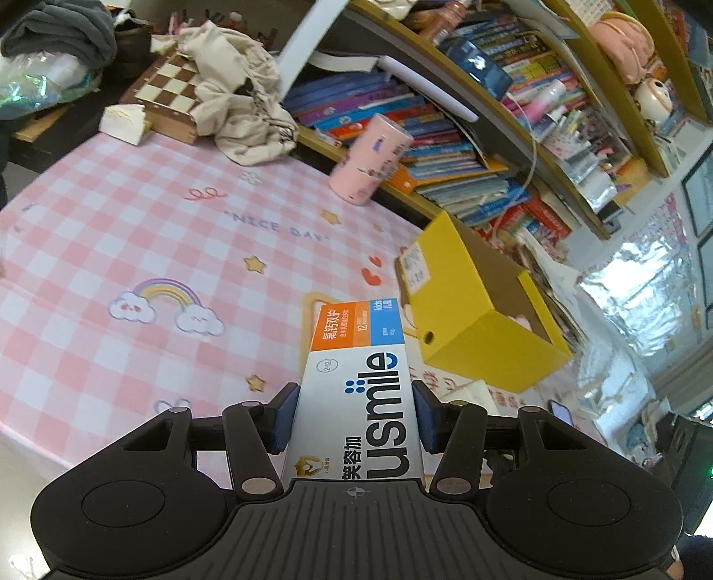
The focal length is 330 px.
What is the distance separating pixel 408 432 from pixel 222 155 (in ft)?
1.65

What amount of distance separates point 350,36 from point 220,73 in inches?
16.82

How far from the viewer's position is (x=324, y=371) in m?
0.14

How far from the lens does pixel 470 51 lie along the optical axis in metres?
0.49

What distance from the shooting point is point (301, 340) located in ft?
1.07

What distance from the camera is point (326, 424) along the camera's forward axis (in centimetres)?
12.0

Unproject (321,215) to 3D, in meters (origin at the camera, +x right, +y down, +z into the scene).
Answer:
(-0.057, -0.145, 0.506)

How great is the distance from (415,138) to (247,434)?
2.377 ft

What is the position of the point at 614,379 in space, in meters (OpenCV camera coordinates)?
(1.458, 0.404, 1.450)

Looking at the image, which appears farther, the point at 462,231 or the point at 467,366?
the point at 462,231

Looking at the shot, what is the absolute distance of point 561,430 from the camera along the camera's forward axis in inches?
3.03

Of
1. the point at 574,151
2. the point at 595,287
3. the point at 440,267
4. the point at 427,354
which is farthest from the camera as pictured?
the point at 595,287

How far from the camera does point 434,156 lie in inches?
27.20

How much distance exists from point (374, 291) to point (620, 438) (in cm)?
266.8

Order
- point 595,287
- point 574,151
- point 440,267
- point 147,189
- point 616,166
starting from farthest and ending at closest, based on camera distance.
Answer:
point 595,287 > point 616,166 > point 574,151 > point 440,267 > point 147,189

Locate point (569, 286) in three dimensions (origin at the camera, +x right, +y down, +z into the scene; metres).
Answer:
(0.638, -0.066, 0.860)

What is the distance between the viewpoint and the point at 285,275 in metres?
0.38

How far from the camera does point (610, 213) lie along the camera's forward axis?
703mm

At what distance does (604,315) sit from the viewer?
147.7 centimetres

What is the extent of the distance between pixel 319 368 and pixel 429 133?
0.68 meters

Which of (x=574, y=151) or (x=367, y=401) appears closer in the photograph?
(x=367, y=401)

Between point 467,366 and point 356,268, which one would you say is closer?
point 467,366

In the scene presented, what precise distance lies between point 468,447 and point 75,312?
0.929 feet
